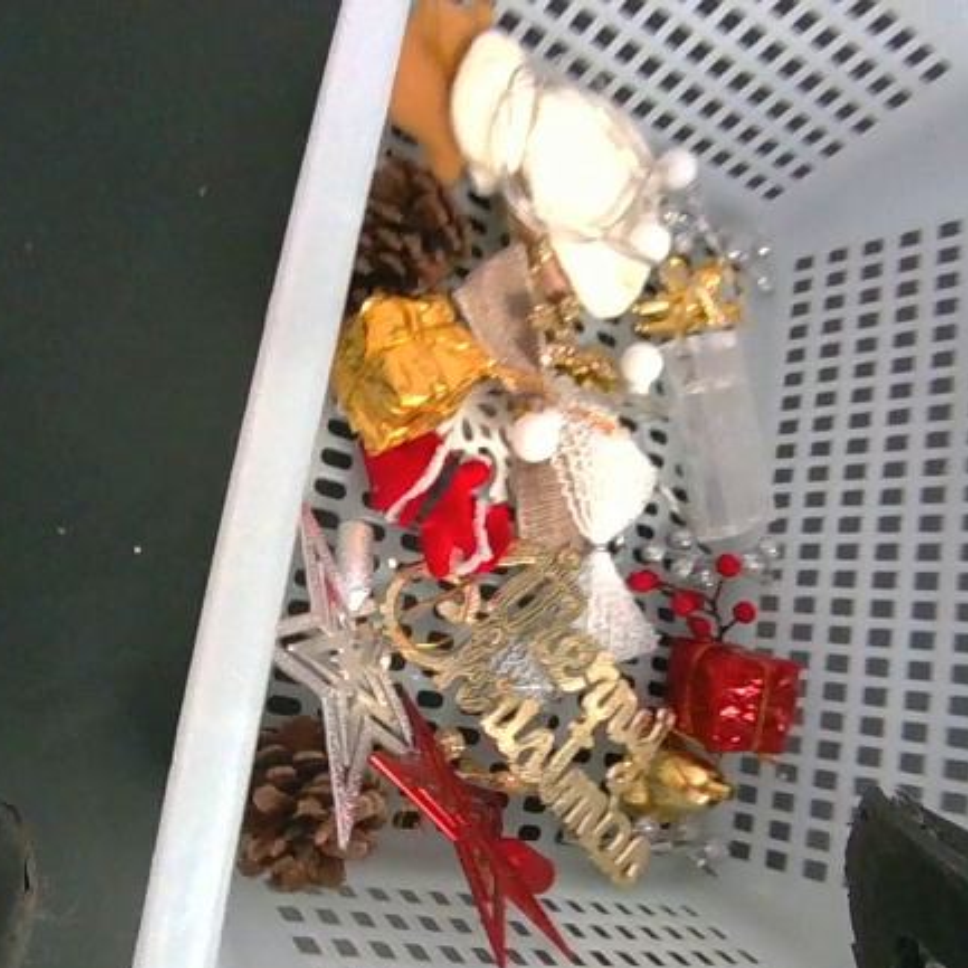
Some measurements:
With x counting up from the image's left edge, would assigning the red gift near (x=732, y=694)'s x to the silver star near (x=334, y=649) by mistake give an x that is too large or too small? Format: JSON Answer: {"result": "too large"}
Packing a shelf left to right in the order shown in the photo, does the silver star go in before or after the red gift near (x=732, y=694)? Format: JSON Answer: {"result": "before"}
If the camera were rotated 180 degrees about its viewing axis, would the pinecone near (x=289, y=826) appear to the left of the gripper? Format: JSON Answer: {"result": "no"}
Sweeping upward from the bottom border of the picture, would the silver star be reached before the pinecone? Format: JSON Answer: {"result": "no"}
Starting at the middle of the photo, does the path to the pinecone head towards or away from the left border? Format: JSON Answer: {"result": "towards"}
